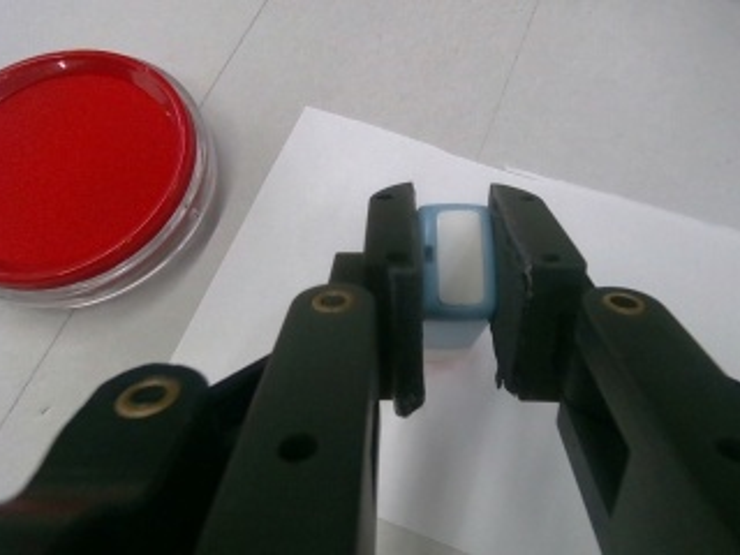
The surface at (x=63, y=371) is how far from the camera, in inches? 5.6 in
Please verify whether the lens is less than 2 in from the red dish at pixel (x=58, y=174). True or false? false
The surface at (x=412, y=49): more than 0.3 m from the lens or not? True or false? false
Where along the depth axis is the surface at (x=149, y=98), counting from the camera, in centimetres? 15.6 cm
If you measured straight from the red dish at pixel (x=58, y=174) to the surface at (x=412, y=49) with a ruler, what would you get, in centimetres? 11.5 cm
